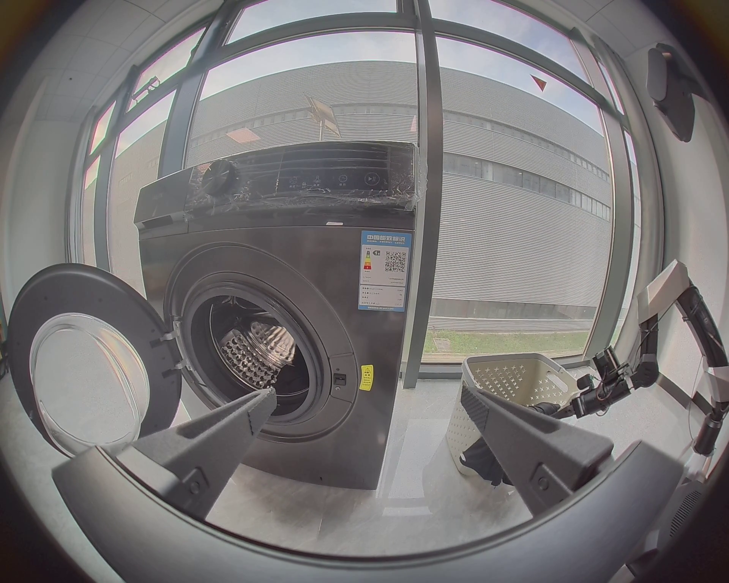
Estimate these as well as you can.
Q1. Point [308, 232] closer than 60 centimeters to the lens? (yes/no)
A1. yes

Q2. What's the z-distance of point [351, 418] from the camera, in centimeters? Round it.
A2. It's 35 centimeters away.

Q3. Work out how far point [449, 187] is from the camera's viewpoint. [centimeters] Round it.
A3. 80 centimeters from the camera.

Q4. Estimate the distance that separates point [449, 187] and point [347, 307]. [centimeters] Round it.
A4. 83 centimeters or so.

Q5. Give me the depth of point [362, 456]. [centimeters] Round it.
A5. I'd estimate 38 centimeters.

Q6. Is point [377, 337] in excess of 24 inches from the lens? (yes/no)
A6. no

